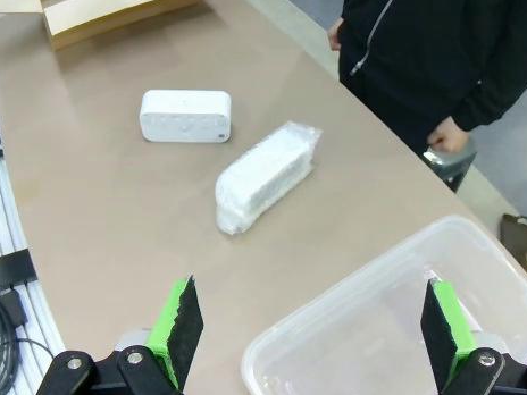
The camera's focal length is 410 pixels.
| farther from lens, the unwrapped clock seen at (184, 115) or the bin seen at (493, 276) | unwrapped clock |
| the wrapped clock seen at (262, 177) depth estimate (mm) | 512 |
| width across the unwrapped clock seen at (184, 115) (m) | 0.08 |
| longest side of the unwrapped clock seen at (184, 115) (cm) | 14 |
